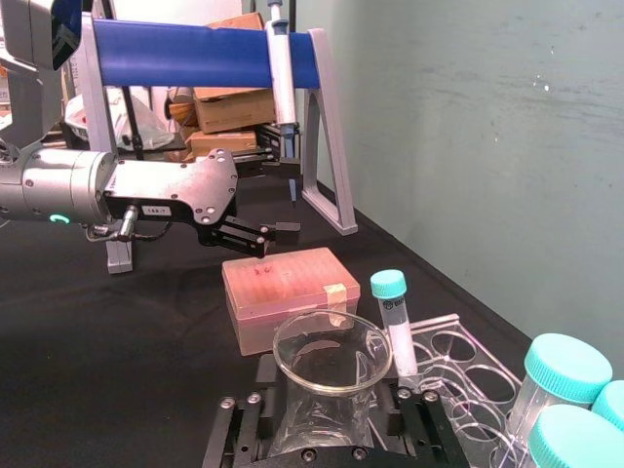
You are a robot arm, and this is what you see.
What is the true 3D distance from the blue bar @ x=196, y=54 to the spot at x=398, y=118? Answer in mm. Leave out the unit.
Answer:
770
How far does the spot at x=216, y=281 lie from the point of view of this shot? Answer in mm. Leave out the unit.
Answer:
444
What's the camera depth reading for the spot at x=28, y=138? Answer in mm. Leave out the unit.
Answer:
249
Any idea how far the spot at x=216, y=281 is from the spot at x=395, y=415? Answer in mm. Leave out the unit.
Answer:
345
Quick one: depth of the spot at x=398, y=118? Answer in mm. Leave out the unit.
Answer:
1091
